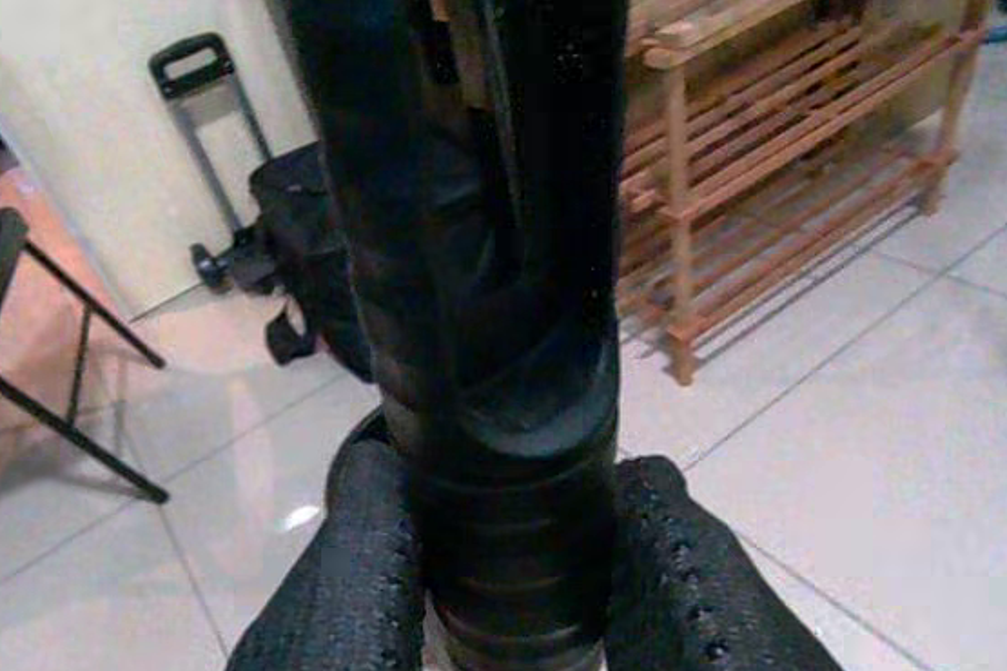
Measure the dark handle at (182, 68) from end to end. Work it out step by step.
True span ~ 14.3 cm
Edges: (156, 82), (225, 47)
Span in pixels = sqrt((225 - 156)**2 + (82 - 47)**2) = 77 px
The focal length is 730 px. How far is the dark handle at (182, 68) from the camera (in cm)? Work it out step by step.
Distance = focal length * true span / span in pixels = 730 * 14.3 / 77 = 135.6 cm
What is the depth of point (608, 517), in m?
0.083
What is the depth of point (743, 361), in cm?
100.8
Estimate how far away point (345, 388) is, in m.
1.183
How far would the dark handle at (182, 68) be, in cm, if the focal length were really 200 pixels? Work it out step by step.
Distance = focal length * true span / span in pixels = 200 * 14.3 / 77 = 37.1 cm
